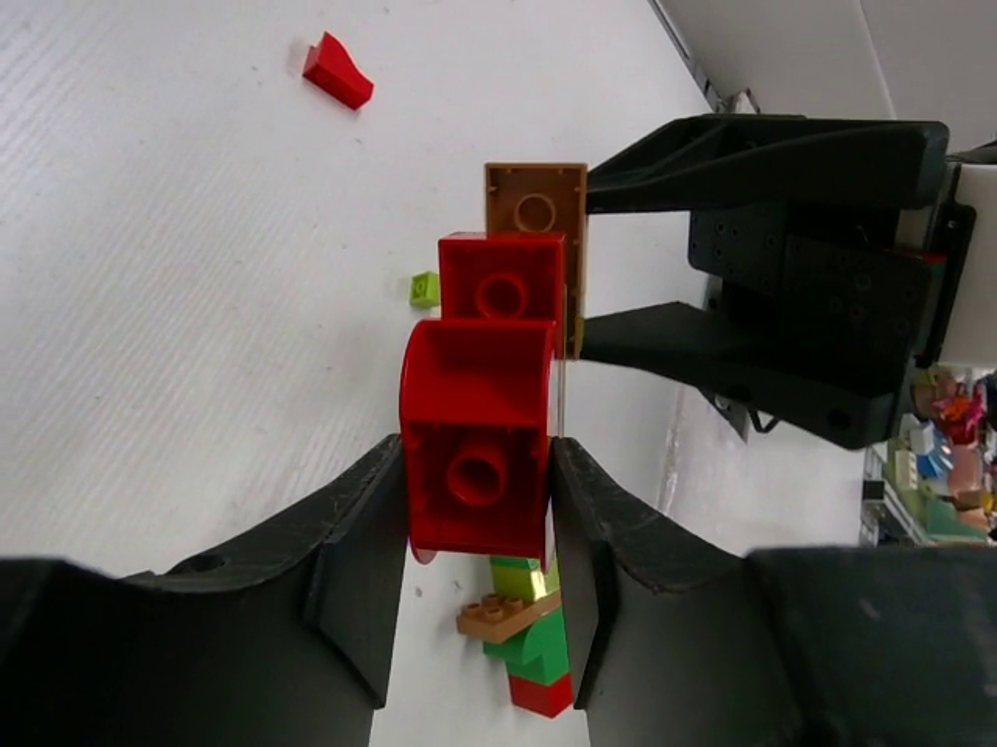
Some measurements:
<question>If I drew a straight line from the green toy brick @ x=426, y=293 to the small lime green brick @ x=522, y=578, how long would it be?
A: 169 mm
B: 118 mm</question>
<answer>A: 169 mm</answer>
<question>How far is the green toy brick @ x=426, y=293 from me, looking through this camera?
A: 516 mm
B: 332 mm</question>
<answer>B: 332 mm</answer>
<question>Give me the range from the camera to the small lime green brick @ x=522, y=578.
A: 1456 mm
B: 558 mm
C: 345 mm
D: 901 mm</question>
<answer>C: 345 mm</answer>
